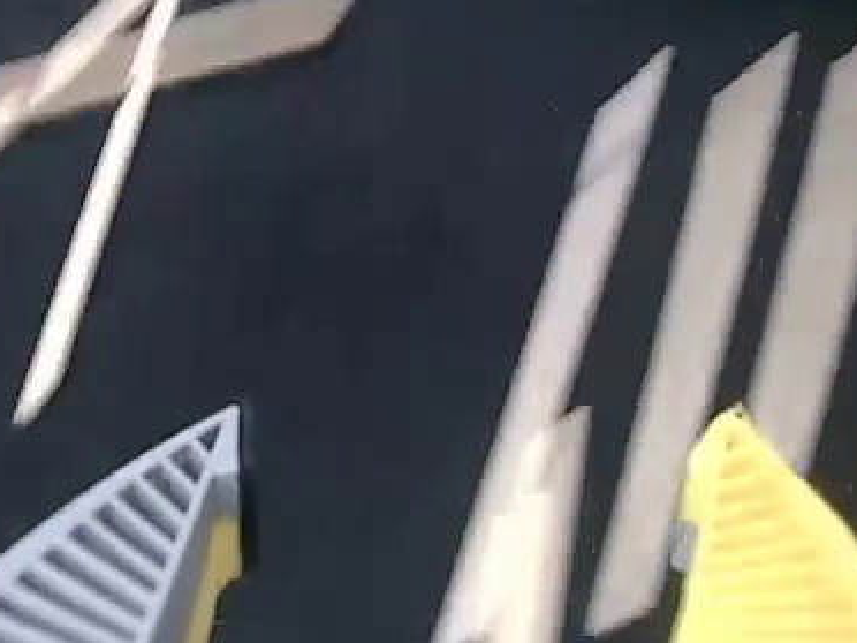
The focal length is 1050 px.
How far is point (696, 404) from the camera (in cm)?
29.1
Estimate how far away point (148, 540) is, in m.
0.102
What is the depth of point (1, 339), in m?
0.290
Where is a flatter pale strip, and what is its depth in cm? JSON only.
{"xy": [733, 160], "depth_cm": 32.5}
